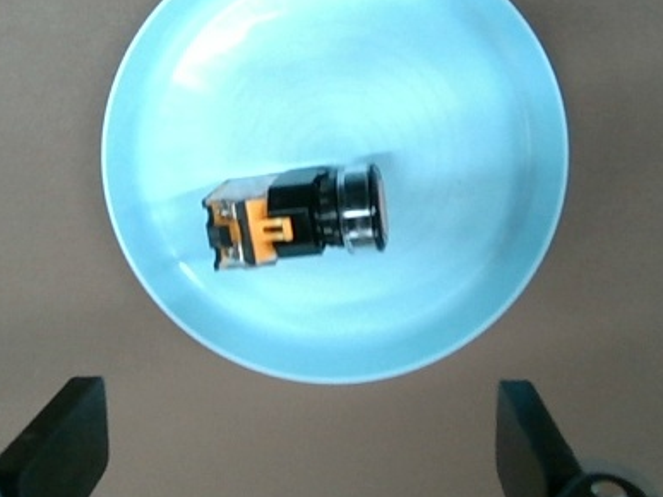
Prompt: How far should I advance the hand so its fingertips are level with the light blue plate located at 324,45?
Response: About 112 mm, forward only.

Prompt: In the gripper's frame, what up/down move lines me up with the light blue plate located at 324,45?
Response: It's 101 mm up.

